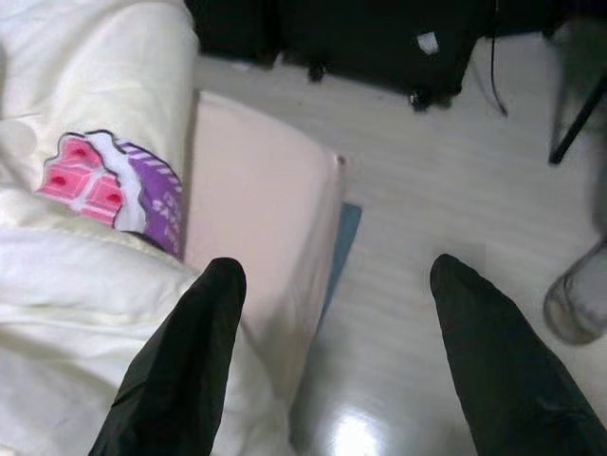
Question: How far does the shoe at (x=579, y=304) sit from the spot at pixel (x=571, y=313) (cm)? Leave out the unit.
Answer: 2.1

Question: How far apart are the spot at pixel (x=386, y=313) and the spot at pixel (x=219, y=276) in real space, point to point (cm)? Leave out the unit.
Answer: 69.9

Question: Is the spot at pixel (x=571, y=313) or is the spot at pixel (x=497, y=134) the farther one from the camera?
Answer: spot at pixel (x=497, y=134)

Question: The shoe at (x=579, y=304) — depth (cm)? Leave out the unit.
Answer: 68.8

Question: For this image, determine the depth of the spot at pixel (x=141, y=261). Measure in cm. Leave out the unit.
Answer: 22.6

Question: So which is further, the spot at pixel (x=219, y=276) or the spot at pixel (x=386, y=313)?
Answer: spot at pixel (x=386, y=313)

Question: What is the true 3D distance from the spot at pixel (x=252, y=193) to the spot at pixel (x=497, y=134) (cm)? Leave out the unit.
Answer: 76.6

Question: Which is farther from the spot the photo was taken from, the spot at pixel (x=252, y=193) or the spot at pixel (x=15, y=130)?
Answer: spot at pixel (x=252, y=193)

